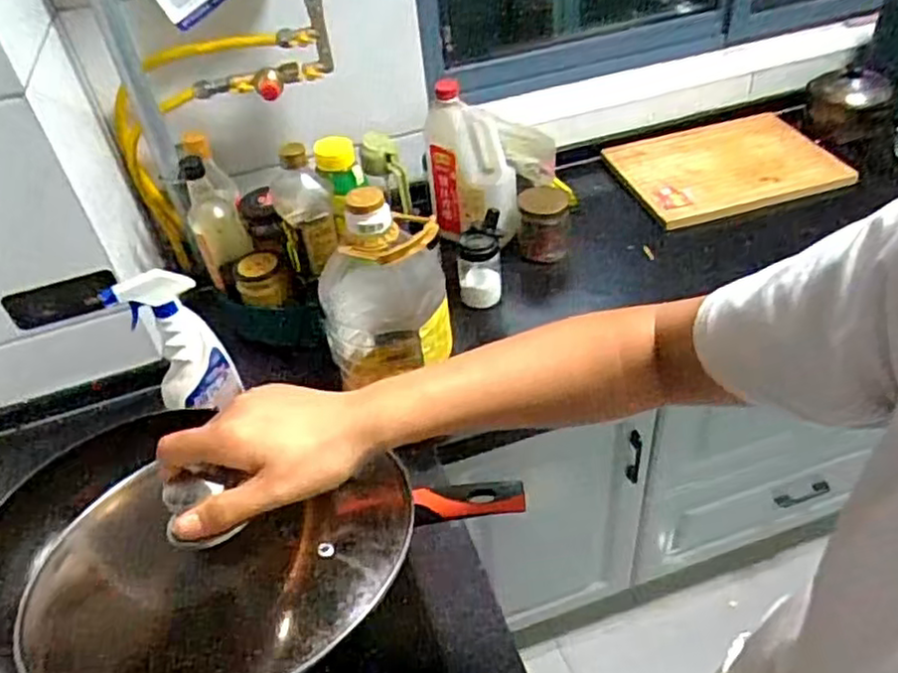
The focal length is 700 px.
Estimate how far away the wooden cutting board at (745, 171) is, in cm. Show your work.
Endpoints: (602, 151), (857, 180)
Real size ≈ 47.8 cm
Size in the image = √((857 - 602)² + (180 - 151)²) = 257 px
Distance from the camera = focal length · real size / size in the image = 700 · 47.8 / 257 = 130.2 cm
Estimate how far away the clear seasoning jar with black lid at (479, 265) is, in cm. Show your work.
Endpoints: (486, 211), (489, 308)
Real size ≈ 15.0 cm
Size in the image = √((489 - 486)² + (308 - 211)²) = 97 px
Distance from the camera = focal length · real size / size in the image = 700 · 15.0 / 97 = 108.2 cm
